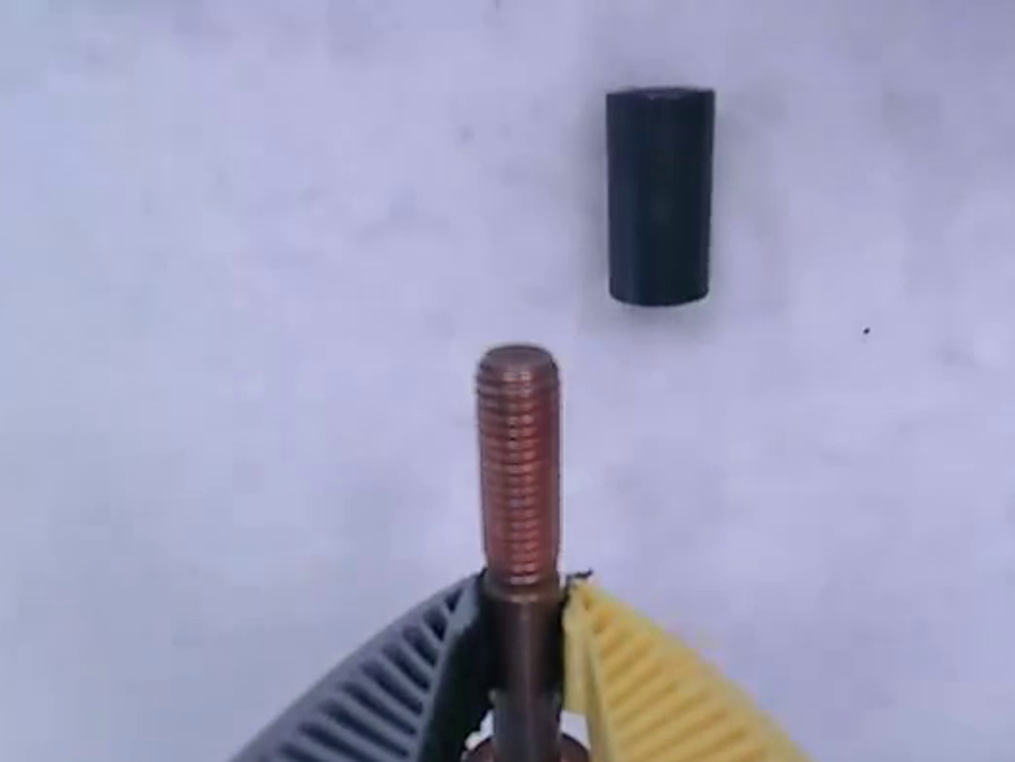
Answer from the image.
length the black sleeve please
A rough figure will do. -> 4cm
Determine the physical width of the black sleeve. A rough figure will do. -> 2cm
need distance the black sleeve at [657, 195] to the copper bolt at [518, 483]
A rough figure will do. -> 6cm
